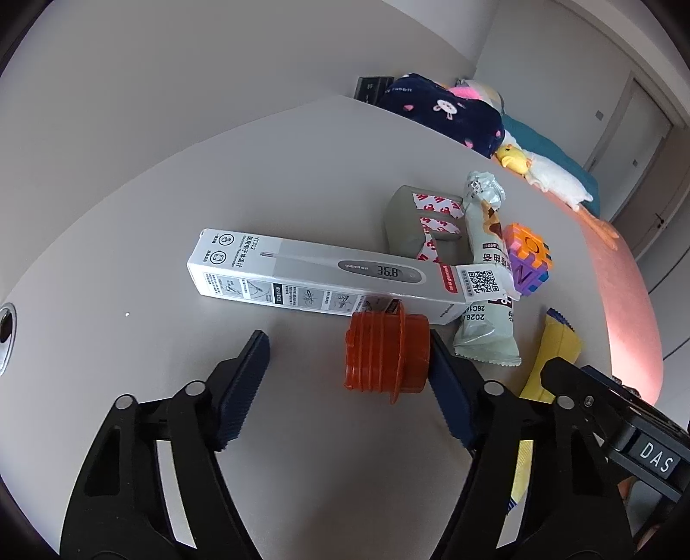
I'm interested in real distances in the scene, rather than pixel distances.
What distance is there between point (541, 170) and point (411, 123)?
134.3cm

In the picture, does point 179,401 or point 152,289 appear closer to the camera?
point 179,401

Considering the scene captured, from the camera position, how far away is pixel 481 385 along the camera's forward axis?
0.07m

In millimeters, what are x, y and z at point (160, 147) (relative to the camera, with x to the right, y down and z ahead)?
(-180, -122, 188)

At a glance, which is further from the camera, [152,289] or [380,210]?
[380,210]

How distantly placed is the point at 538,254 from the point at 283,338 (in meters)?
0.18

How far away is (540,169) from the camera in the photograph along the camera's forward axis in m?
1.16

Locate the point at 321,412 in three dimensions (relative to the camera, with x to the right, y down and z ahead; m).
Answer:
(-0.011, 0.063, 0.109)

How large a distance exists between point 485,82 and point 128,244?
309.4 centimetres

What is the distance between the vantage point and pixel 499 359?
0.427 feet

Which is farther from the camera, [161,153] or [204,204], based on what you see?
[161,153]

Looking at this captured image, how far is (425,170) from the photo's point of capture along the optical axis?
0.896ft

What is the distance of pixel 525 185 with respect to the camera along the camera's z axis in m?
0.34

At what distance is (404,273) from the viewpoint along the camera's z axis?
13.1 centimetres

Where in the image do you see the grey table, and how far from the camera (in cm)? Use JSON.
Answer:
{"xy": [302, 171], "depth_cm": 22.0}

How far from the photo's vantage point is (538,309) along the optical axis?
17.8 cm

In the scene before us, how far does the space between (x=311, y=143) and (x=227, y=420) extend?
268 millimetres

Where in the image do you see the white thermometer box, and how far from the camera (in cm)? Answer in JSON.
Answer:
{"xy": [311, 278], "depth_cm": 11.9}

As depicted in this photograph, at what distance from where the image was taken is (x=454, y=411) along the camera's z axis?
0.245 ft
